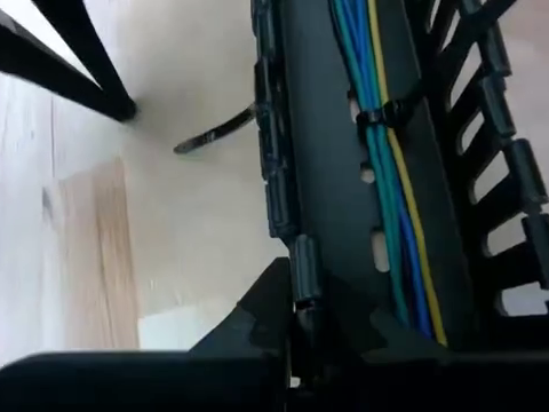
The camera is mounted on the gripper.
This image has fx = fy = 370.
Of the surface at (326, 57) and the surface at (13, 291), the camera is closer to the surface at (326, 57).
Along the optical axis, the surface at (18, 215) is offset behind the surface at (349, 88) by 4.6 cm.
In this photo, of the surface at (6, 260) and the surface at (81, 23), the more distant one is the surface at (6, 260).
The distance from the surface at (205, 26) to the surface at (18, 215) is 12.7 cm.
In camera coordinates, the surface at (205, 26) has a depth of 17.1 cm.
Taking depth into account, the surface at (6, 260) and the surface at (349, 88) are 17.0 cm apart.
